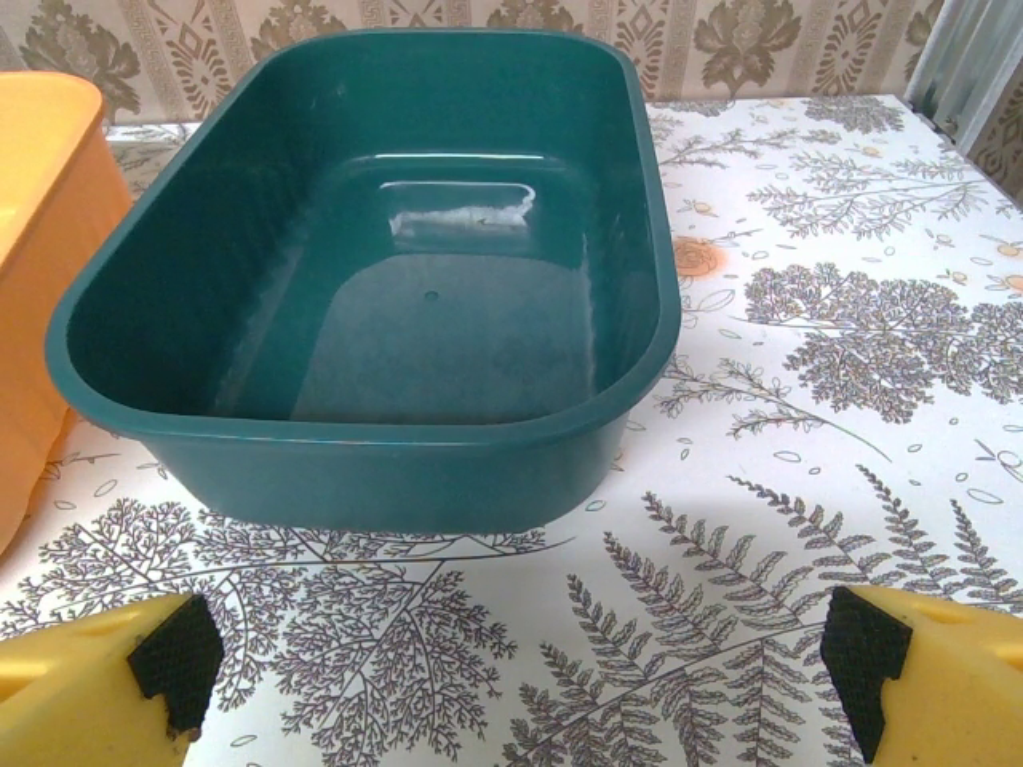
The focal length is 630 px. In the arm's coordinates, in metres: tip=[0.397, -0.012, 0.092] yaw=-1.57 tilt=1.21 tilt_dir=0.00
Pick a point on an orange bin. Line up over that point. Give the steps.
Orange bin: pixel (66, 195)
Going straight down, the gripper lands at: (529, 756)
Offset right in the image ~ -0.154 m
Offset up in the image ~ 0.159 m
Image right, in the arm's axes = (cos(yaw), sin(yaw)) = (cos(-1.57), sin(-1.57)) = (0.001, -1.000)
Image up, in the arm's axes = (-sin(yaw), cos(yaw)) = (1.000, 0.001)
Move = offset right * image right + offset up * image up = -0.154 * (0.001, -1.000) + 0.159 * (1.000, 0.001) = (0.159, 0.154) m
New position = tip + move = (0.397, -0.012) + (0.159, 0.154) = (0.556, 0.142) m
Length of the move = sqrt(0.159**2 + 0.154**2) = 0.221 m
Lined up to begin with (within 0.02 m)? 0.221 >= 0.02, so no
